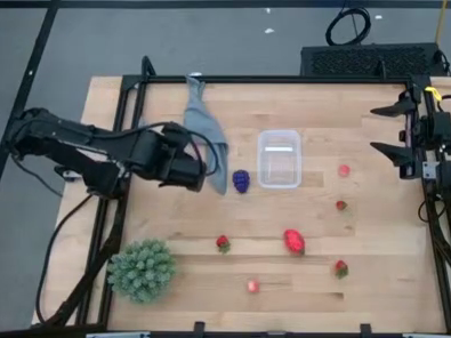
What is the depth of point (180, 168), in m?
0.69
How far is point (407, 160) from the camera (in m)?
0.68
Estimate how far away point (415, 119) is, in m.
0.71
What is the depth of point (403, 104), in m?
0.71
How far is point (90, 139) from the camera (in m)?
0.64
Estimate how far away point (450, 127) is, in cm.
64.1
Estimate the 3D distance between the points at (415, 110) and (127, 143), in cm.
54.4
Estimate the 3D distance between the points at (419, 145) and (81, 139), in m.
0.62
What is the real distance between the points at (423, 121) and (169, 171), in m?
0.49
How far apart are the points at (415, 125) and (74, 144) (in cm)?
63.0
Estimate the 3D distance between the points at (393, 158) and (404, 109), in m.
0.10
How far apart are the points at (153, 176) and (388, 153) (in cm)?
44.5
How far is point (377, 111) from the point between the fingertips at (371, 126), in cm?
3.2
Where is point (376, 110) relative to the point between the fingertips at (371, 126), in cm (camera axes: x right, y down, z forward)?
1.0, -3.1, 0.4
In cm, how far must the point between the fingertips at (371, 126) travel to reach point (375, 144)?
3.7
